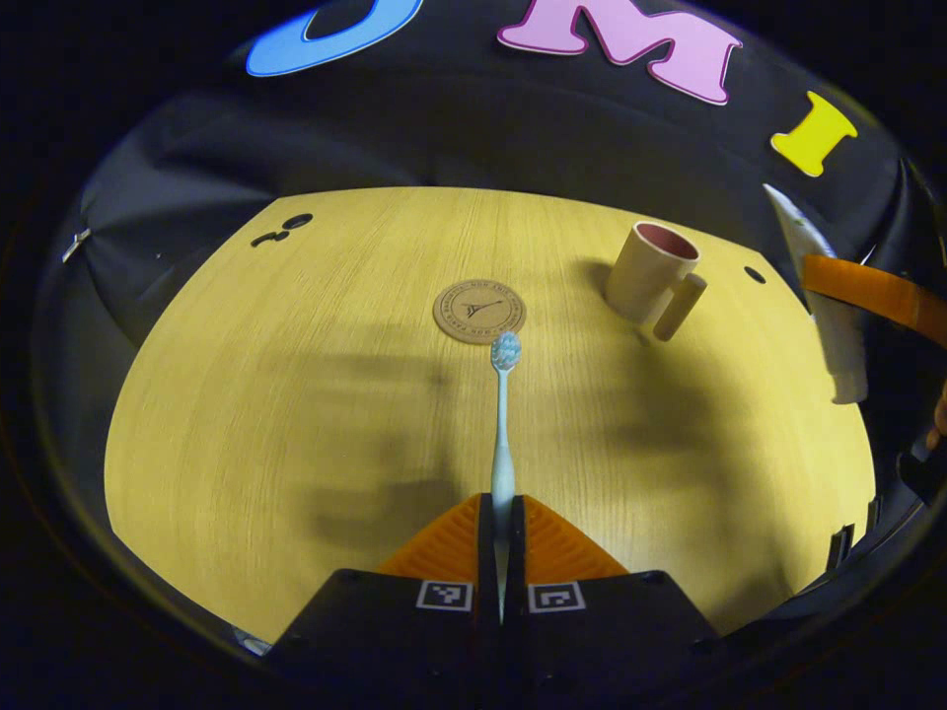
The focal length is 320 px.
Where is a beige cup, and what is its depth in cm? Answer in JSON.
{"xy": [652, 284], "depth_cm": 28.1}
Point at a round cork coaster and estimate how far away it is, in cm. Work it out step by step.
Position in the image: (477, 309)
Endpoints: (433, 311), (525, 311)
Size in pixels = 525 - 433 = 92 px
True size ≈ 9.1 cm
Depth = focal length · true size / size in pixels = 320 · 9.1 / 92 = 31.7 cm
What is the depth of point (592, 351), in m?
0.29
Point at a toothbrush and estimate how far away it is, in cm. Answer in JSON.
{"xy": [503, 356], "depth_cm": 17.3}
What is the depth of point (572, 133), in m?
0.35
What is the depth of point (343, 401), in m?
0.23
